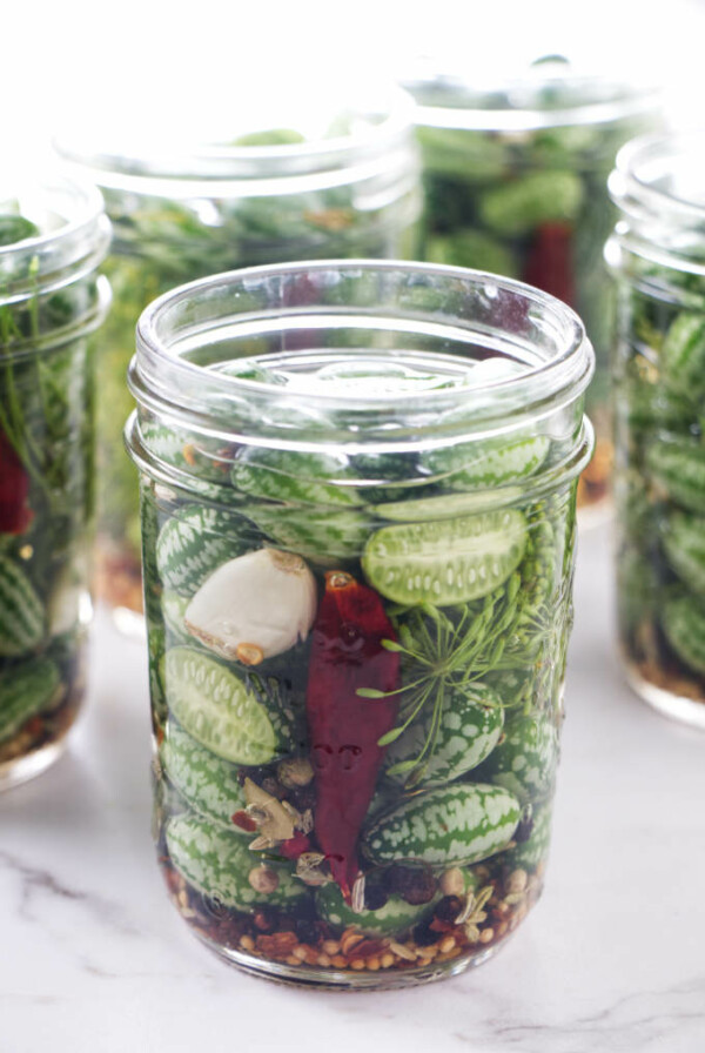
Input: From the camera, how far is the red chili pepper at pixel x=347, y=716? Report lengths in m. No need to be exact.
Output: 0.43m
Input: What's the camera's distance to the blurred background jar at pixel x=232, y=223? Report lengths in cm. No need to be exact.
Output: 55cm
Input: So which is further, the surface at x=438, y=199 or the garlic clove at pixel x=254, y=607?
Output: the surface at x=438, y=199
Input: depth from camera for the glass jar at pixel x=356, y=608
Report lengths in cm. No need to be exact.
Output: 42cm
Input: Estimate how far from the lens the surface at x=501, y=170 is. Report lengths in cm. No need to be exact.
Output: 60cm
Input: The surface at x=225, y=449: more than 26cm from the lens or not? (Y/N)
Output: Y
